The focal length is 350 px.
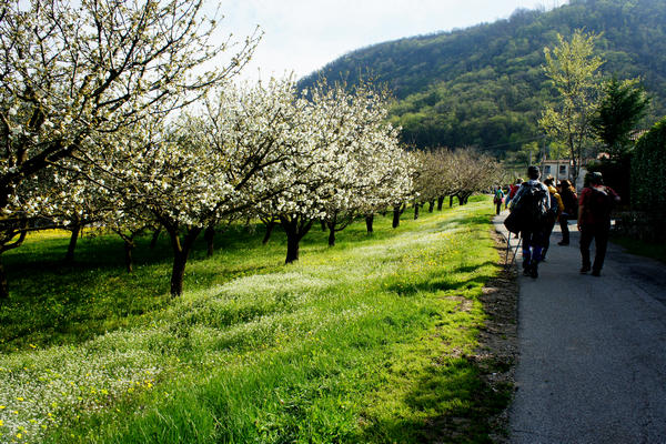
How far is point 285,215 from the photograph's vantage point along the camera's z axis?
1733 cm

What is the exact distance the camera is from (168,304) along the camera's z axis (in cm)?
1236

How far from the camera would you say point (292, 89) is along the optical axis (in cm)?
1488

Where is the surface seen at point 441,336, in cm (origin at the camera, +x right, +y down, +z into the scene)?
(182, 194, 598)

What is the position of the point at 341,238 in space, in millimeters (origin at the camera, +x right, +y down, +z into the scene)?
(721, 1393, 30703)

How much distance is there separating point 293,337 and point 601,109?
38.3 metres

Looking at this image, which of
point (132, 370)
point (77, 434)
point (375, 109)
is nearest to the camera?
point (77, 434)

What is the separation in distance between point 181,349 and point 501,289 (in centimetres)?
766

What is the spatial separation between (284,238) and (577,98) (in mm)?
29947

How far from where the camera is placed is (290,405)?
409cm

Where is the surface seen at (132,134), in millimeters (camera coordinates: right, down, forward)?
(-4736, -2060, 8383)

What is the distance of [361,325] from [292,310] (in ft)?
10.4

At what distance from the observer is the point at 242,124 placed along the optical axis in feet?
45.4

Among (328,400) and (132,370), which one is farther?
(132,370)

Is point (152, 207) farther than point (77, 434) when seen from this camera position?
Yes

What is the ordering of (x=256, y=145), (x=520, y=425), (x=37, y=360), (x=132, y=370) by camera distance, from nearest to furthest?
(x=520, y=425) < (x=132, y=370) < (x=37, y=360) < (x=256, y=145)

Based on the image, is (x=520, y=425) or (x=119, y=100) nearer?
(x=520, y=425)

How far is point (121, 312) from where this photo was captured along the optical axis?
492 inches

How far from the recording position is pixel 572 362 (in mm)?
4914

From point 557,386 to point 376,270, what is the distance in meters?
8.65

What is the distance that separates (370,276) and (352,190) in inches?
278

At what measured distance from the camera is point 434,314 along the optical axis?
23.0 ft

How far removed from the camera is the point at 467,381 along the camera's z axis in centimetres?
452
